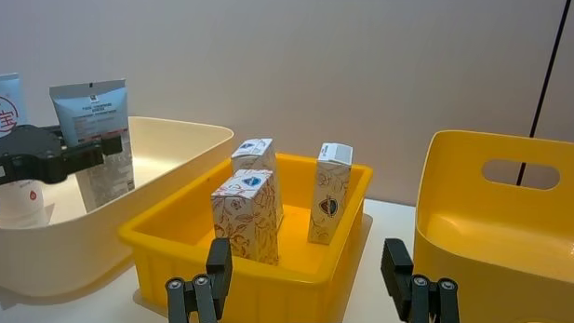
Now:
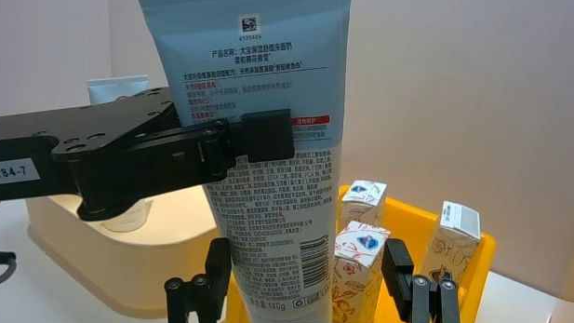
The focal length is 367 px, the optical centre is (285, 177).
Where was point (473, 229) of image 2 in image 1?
[345, 158]
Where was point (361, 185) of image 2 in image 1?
[249, 143]
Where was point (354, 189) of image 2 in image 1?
[243, 146]
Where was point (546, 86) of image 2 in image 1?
[388, 32]
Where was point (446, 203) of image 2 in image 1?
[324, 144]
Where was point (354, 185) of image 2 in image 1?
[243, 144]
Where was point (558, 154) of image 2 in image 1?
[409, 89]
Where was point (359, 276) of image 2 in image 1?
[246, 209]
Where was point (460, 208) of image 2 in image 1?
[336, 146]
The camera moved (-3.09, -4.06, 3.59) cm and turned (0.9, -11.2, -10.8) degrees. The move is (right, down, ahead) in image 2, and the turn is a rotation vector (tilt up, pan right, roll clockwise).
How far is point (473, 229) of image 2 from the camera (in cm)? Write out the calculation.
Same point in image 1: (345, 158)
Lens distortion: small
With the camera's turn undone = (345, 158) rotated by (-0.9, 11.2, 10.8) degrees = (424, 182)
Parallax in x = 424 - 473 = -49 px
Pixels from centre = 424 - 285 = 139 px
Depth = (focal length * move right - pixels from centre * move ahead) / parallax = (367 * (-3.09) - 139 * 3.59) / (-49) = (-1134.03 - 499.01) / (-49) = -1633.04 / (-49) = 33.3 cm
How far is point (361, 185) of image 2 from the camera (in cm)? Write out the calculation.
Same point in image 1: (249, 143)
Lens distortion: small
With the camera's turn undone = (249, 143) rotated by (-0.9, 11.2, 10.8) degrees = (327, 149)
Parallax in y = 149 - 185 = -36 px
Pixels from centre = 149 - 177 = -28 px
Depth = (focal length * move down - pixels from centre * move ahead) / parallax = (367 * (-4.06) - (-28) * 3.59) / (-36) = (-1490.02 - (-100.52)) / (-36) = -1389.5 / (-36) = 38.6 cm
